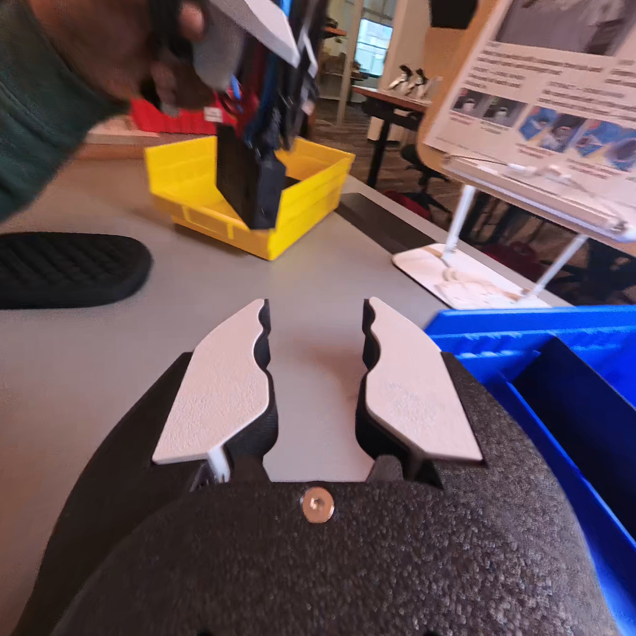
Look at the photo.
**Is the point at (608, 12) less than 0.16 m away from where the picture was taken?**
Nope.

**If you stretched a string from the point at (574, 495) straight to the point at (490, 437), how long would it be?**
0.261 m.

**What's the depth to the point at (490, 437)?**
0.065 m.

